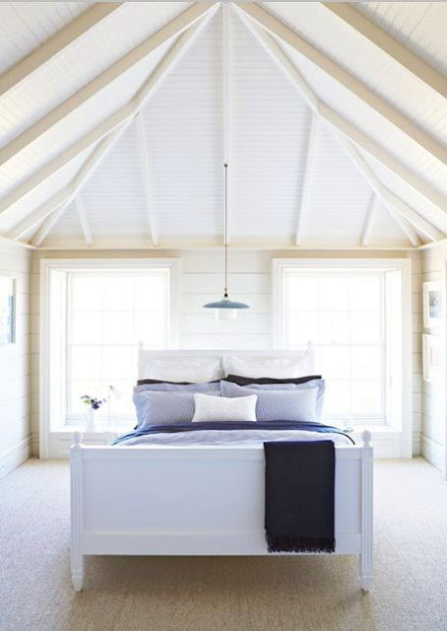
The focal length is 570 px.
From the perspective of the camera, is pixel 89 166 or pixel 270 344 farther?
pixel 270 344

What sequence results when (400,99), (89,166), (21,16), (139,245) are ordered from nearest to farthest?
(21,16) → (400,99) → (89,166) → (139,245)

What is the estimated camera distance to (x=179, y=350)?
5.79m

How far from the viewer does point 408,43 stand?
129 inches

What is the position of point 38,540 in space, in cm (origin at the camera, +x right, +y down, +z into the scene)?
(-130, 158, 402)

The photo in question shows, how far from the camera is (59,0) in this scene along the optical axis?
2.92m

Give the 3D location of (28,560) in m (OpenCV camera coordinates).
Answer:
(-1.26, 1.57, 3.68)

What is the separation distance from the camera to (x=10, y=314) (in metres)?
5.66

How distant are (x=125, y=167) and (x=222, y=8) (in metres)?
1.81

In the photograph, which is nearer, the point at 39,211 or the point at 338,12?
the point at 338,12

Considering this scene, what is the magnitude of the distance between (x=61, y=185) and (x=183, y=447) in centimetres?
301

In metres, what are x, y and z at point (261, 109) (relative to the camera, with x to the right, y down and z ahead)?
(0.32, -1.76, 4.89)

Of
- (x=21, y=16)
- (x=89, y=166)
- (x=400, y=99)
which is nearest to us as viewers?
(x=21, y=16)

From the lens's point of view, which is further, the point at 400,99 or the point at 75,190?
the point at 75,190

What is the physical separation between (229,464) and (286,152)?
122 inches

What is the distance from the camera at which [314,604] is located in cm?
313

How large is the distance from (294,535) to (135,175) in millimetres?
3642

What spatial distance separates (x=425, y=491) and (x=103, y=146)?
416 centimetres

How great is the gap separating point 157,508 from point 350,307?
4092 millimetres

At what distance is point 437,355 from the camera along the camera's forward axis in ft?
18.8

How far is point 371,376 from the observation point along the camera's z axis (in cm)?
668

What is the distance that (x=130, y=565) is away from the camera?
11.9 ft

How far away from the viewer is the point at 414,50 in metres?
3.29
